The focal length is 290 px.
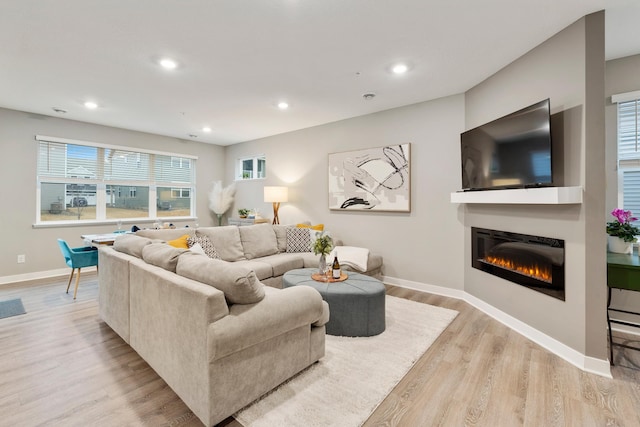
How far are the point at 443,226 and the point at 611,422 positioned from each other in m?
2.44

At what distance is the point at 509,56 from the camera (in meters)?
2.81

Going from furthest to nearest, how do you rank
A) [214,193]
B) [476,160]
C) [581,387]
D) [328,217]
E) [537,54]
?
[214,193], [328,217], [476,160], [537,54], [581,387]

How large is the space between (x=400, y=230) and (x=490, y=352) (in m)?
2.05

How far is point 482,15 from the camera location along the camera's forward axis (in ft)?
7.21

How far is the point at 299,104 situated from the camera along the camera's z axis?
4.13 meters

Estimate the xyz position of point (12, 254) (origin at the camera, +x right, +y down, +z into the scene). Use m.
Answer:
(-4.74, 0.63, 4.43)

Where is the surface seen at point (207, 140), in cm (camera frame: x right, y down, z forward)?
(-255, -165, 650)

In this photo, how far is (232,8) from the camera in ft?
6.91

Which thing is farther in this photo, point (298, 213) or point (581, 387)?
point (298, 213)

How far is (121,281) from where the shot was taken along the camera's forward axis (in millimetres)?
2477

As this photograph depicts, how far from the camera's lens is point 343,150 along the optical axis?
489 centimetres

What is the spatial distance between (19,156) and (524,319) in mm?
7137

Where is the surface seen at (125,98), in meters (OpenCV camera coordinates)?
(-2.64, -1.56, 3.89)

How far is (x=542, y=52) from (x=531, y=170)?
42.6 inches

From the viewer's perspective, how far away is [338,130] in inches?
195

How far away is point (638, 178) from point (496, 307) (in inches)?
72.8

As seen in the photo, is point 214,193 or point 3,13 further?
point 214,193

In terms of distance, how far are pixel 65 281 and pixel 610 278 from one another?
6.77m

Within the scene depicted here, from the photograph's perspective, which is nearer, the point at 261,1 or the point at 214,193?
the point at 261,1

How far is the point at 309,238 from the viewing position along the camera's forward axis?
456 cm

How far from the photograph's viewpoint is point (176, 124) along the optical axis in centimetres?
515

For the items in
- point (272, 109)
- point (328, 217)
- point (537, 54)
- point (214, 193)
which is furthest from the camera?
point (214, 193)
